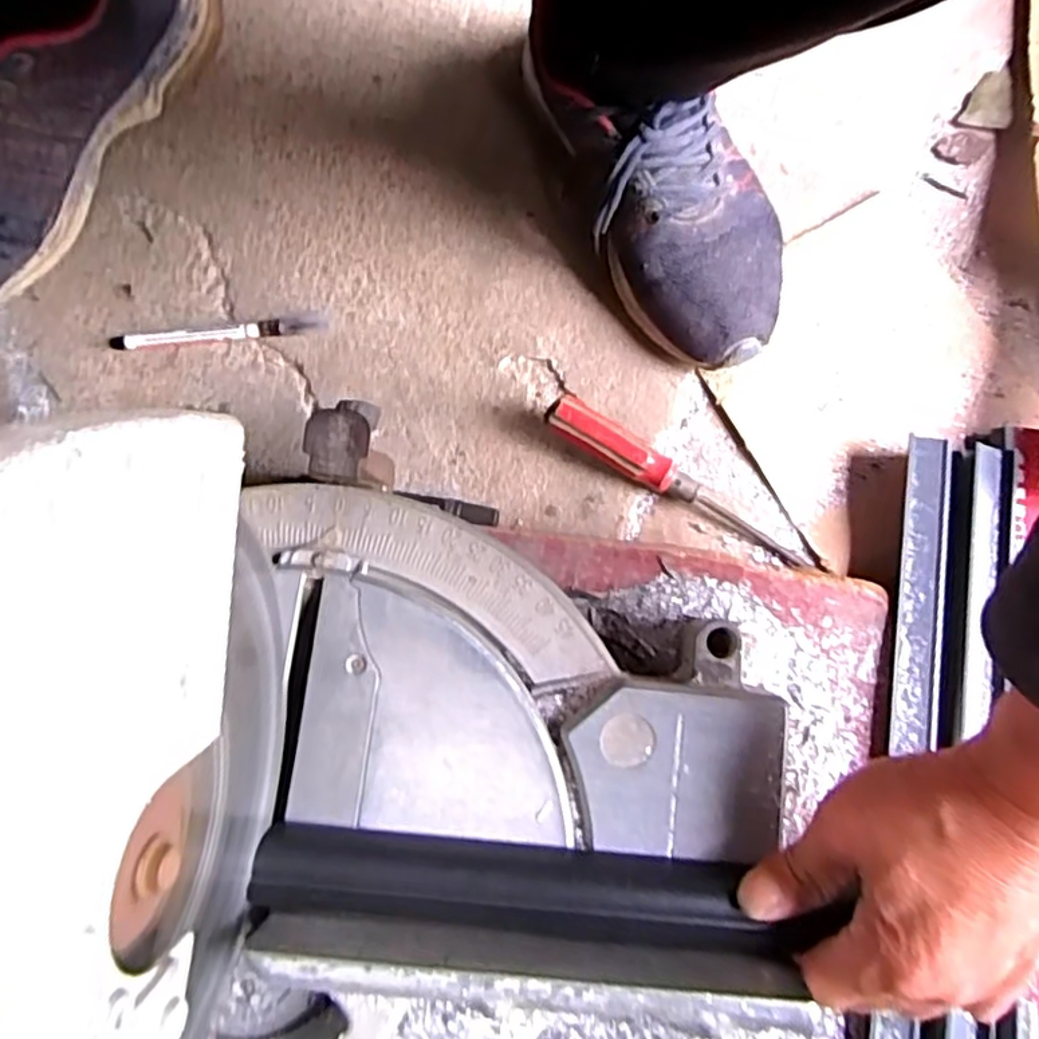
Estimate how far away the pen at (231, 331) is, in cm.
51.9
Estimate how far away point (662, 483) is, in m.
0.48
